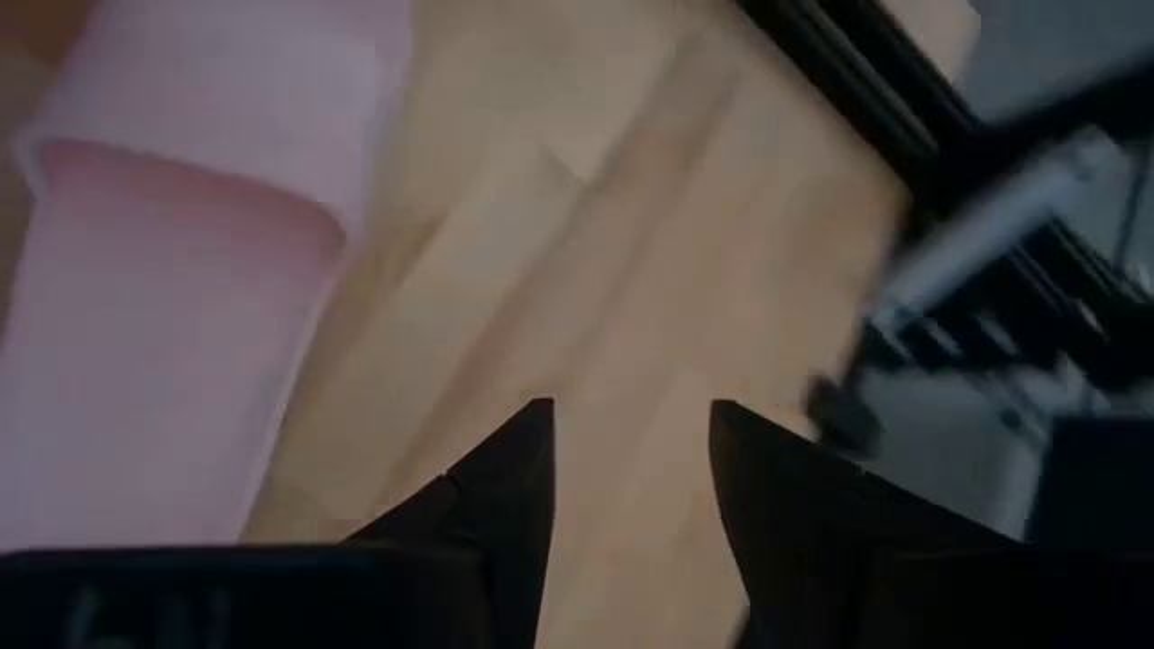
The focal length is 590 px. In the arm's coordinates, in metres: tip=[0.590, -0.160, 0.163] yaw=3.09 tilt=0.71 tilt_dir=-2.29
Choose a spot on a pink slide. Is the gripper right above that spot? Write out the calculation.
Pink slide: at (199, 146)
Going straight down, the gripper lands at: (428, 437)
Gap right in the image ≈ -0.088 m
Gap up in the image ≈ 0.090 m
Image right, in the arm's axes = (cos(yaw), sin(yaw)) = (cos(3.09), sin(3.09)) = (-0.999, 0.052)
Image up, in the arm's axes = (-sin(yaw), cos(yaw)) = (-0.052, -0.999)
Move = gap right × image right + gap up × image up = -0.088 × (-0.999, 0.052) + 0.090 × (-0.052, -0.999) = (0.083, -0.094) m
Target = tip + move = (0.590, -0.160) + (0.083, -0.094) = (0.673, -0.254) m
Distance to move = √(0.083² + (-0.094)²) = 0.125 m
Lined up (within 0.02 m)? 0.125 ≥ 0.02, so no
